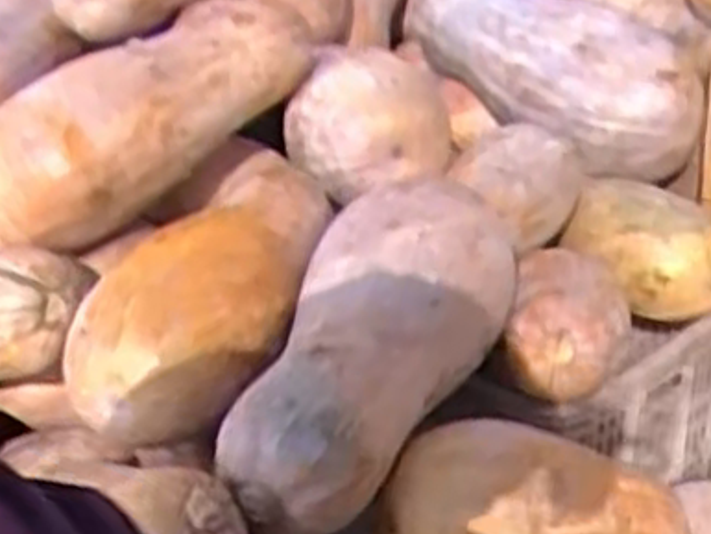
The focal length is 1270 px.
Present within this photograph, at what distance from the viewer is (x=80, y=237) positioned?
1.141 meters

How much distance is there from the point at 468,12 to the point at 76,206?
54.2 cm

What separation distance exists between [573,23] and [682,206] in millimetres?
239

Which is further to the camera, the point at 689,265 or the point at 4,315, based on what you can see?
the point at 689,265

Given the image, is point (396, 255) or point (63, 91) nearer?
point (396, 255)

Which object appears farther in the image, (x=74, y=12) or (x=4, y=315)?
(x=74, y=12)

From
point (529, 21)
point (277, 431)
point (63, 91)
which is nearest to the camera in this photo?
point (277, 431)

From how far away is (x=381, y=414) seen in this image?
0.939 metres

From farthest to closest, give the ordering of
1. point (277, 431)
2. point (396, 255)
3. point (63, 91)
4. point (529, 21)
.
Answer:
point (529, 21) → point (63, 91) → point (396, 255) → point (277, 431)

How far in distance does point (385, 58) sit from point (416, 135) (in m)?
0.101

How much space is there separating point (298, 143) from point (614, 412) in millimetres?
395

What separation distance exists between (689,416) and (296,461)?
0.532 m

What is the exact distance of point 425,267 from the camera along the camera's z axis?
3.270 ft

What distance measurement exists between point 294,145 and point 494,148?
7.72 inches

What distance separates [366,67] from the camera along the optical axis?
1.210m

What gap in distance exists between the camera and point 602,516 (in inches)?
39.32

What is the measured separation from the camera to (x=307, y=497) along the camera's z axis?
35.43 inches

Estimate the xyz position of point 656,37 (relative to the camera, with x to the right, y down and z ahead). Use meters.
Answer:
(0.329, -0.251, 1.360)

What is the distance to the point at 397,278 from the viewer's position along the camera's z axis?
991 mm

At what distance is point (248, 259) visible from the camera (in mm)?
1020

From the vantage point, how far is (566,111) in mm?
1340

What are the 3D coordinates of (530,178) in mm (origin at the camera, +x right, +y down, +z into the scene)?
(170, -86, 1217)

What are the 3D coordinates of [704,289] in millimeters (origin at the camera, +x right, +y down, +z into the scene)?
(346, 22, 1233)
